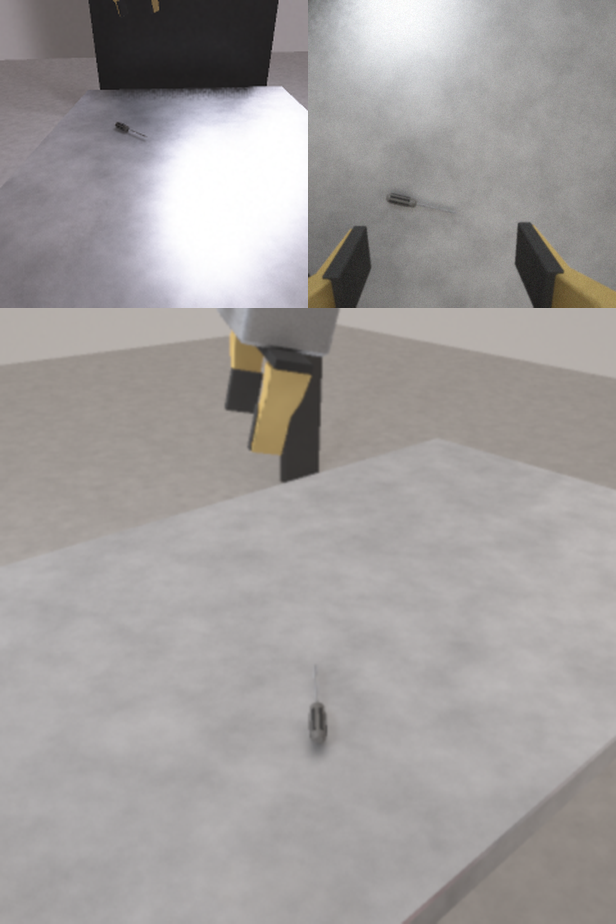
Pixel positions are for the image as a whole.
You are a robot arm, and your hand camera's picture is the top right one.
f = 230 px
Depth estimate for the surface at (363, 21), please. No need to be exact. Spell it out.
=> twenty-nine centimetres
What's the as-the-crow-flies distance from the surface at (469, 279) to the screwdriver at (410, 202)? No need to be exact. Spell it out.
=> fifteen centimetres
Say how far the surface at (363, 21) is from the surface at (504, 32). No need to be exact. Spell it out.
=> nineteen centimetres
